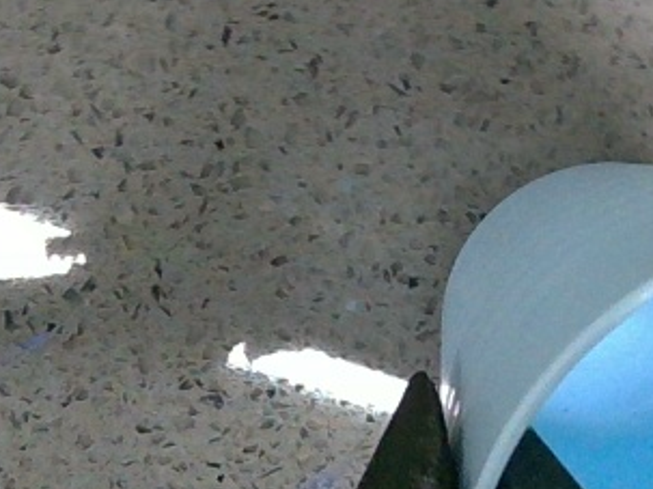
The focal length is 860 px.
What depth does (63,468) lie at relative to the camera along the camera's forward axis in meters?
0.149

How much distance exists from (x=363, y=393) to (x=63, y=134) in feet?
0.226

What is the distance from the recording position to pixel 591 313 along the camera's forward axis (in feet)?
0.238

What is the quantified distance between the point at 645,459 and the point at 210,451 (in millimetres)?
79

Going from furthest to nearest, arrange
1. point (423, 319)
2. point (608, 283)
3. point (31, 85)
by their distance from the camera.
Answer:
point (423, 319) → point (31, 85) → point (608, 283)

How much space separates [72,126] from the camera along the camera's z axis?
140mm

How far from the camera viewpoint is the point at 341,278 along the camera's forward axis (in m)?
0.154

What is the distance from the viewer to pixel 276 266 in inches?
5.94

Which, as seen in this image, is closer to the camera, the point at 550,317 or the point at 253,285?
the point at 550,317

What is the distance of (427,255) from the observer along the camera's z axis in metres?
0.156

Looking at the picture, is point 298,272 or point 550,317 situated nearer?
point 550,317

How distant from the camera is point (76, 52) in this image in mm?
138

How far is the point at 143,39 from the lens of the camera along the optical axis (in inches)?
5.52

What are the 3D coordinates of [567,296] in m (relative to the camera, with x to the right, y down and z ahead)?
(0.023, 0.005, 0.080)

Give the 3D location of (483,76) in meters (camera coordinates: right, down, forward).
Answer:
(0.028, -0.030, 0.153)

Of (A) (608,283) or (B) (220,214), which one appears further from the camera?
(B) (220,214)

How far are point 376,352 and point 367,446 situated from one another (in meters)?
0.018

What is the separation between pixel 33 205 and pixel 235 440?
5.4 centimetres

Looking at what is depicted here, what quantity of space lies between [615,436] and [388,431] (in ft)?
0.291

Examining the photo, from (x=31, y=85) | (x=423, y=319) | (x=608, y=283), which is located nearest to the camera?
(x=608, y=283)

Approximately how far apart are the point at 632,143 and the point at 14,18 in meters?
0.111

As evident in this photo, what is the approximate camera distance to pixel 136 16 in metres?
0.139

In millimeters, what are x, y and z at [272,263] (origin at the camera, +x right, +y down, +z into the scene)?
(-9, 3, 151)
